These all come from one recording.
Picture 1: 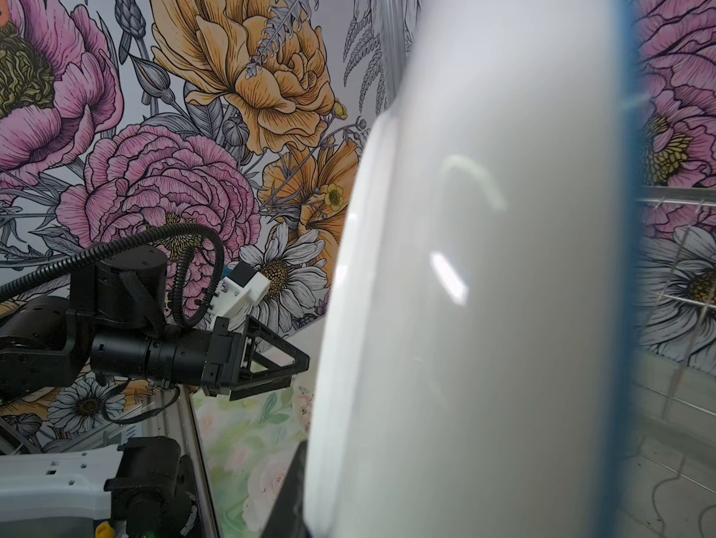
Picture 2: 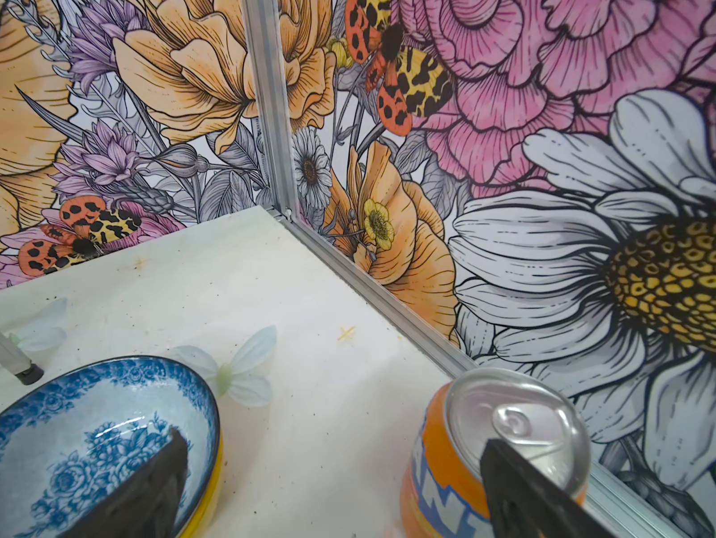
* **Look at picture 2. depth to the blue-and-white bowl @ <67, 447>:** 160 mm
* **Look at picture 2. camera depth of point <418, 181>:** 323 mm
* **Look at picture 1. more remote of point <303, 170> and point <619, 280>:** Point <303, 170>
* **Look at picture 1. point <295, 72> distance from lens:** 640 mm
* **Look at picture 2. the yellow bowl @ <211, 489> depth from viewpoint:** 143 mm
